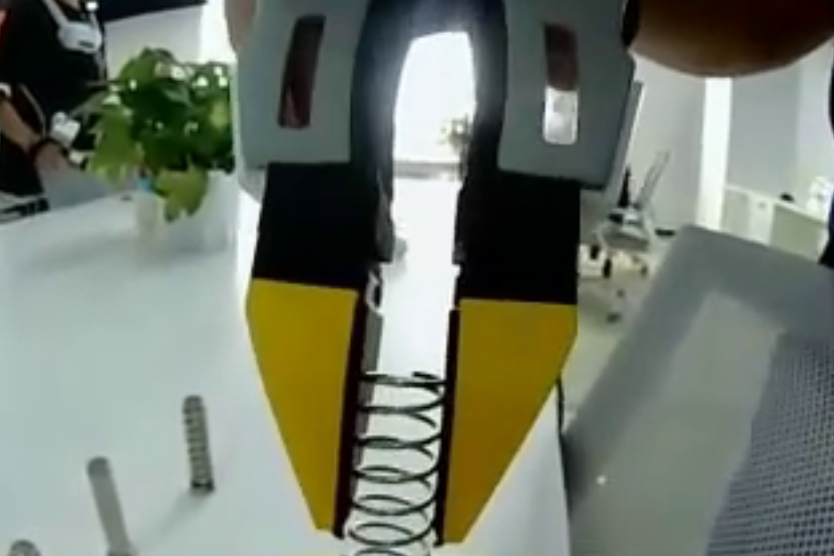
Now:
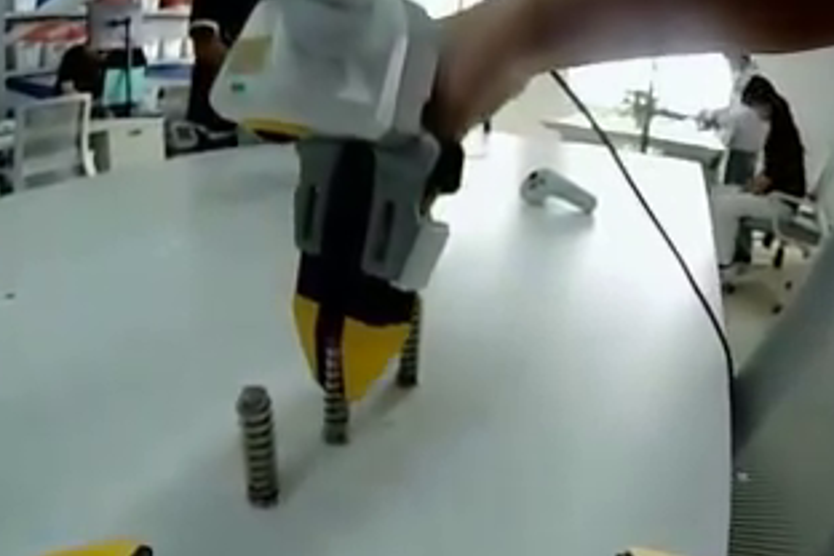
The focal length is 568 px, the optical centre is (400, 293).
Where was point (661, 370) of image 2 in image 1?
hidden
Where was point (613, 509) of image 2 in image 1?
out of view
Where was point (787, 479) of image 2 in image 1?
[641, 541]
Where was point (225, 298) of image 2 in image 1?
[22, 394]
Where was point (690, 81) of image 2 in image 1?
hidden
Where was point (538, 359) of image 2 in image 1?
hidden
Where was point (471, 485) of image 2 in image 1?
out of view
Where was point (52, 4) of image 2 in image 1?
out of view
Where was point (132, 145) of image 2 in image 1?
out of view
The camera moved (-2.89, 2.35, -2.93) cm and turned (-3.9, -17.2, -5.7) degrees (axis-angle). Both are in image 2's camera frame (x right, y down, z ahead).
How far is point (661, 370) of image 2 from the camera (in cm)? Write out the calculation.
In image 1: hidden, so can't triangulate
Depth by eye ≈ 37.6 cm
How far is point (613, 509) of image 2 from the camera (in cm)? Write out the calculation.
In image 1: out of view, so can't triangulate
Depth by eye ≈ 24.5 cm
